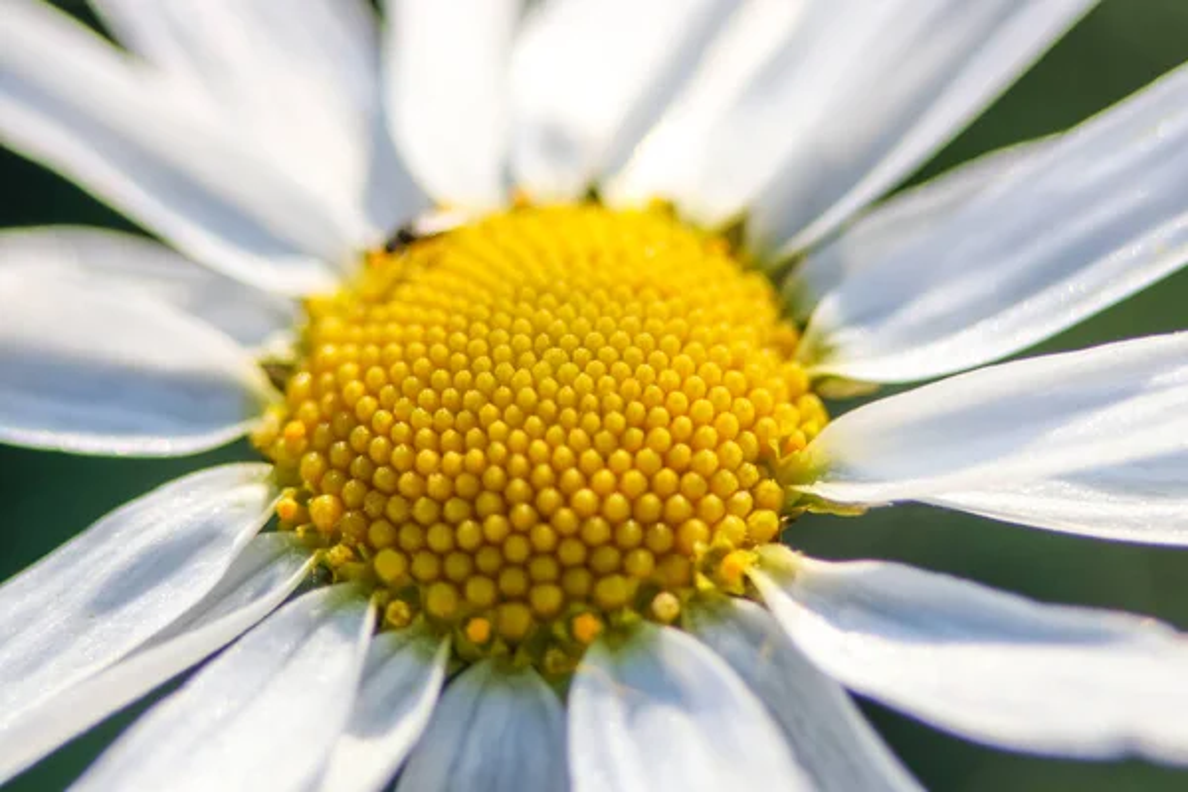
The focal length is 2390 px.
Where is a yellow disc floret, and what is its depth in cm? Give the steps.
Position in the image: (545, 426)
Opposite edges: (280, 470), (806, 383)
Size in pixels = √((806 − 280)² + (470 − 383)²) = 533 px
Actual size ≈ 1.5 cm
Distance = focal length × actual size ÷ size in pixels = 2390 × 1.5 ÷ 533 = 6.7 cm
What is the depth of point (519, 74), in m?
0.080
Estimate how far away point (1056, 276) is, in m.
0.067
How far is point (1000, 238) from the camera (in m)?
0.068
